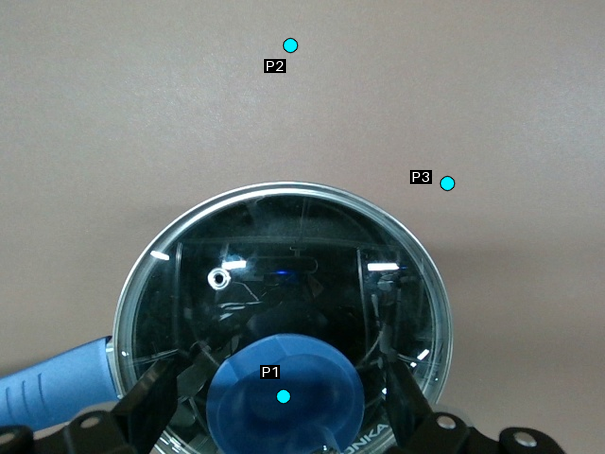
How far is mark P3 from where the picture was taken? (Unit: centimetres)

Approximately 26.5cm.

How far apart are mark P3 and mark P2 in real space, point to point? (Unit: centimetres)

14.6cm

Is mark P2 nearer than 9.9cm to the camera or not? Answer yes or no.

no

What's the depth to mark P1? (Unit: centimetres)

About 13.9cm.

